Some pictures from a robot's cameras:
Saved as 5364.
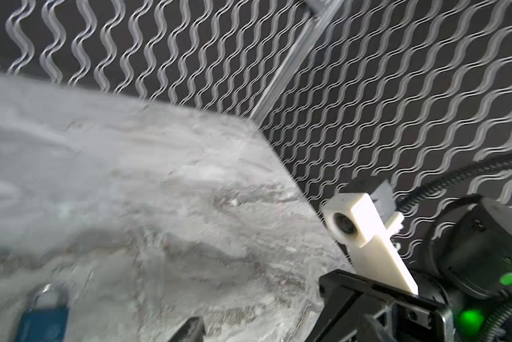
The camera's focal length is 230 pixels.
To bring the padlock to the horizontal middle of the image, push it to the right.
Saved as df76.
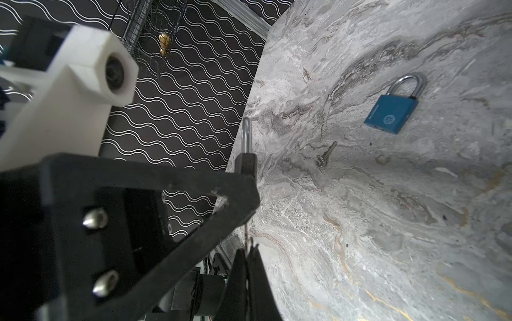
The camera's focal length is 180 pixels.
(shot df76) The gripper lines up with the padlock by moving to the right.
